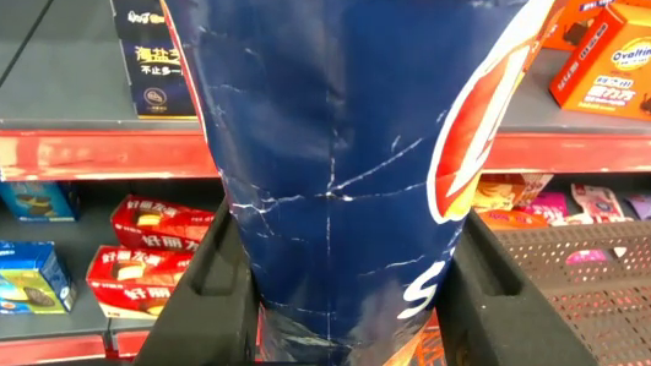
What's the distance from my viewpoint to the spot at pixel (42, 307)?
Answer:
58.0 cm
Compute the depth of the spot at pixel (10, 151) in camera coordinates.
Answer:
29.0 cm
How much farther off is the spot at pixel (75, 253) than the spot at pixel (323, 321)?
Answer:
56.1 cm
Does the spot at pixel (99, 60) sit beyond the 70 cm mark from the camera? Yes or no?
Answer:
no
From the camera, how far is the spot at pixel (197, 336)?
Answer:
7.1 cm
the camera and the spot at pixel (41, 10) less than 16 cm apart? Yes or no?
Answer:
no
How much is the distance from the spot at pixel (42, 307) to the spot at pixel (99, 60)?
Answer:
44.8 cm
